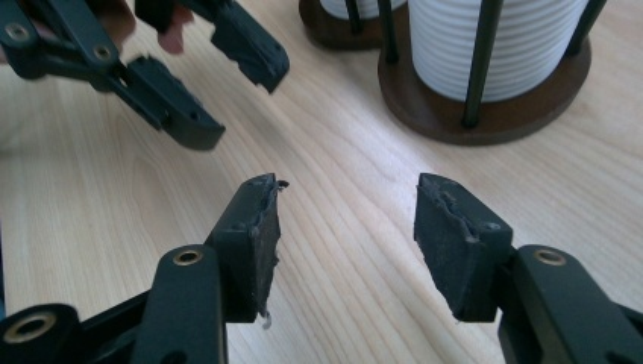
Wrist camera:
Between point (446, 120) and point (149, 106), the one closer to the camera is point (149, 106).
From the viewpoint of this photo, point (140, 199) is 232mm away.
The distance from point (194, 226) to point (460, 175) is 159mm.
